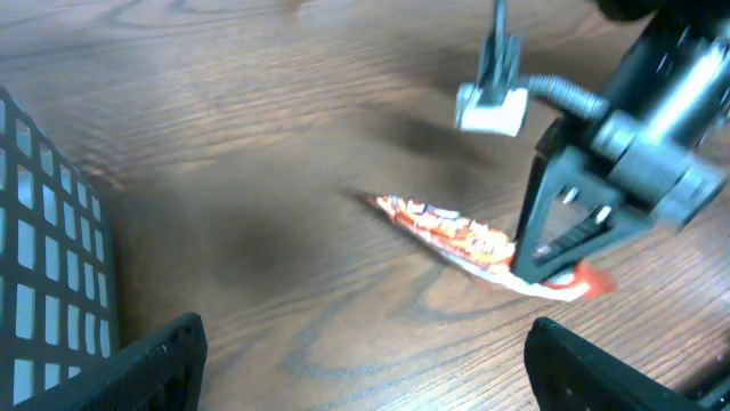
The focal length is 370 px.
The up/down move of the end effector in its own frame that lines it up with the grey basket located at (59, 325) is 8 centimetres down.
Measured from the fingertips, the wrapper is 25 centimetres away.
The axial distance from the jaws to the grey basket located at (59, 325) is 8 centimetres.
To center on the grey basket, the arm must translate left.
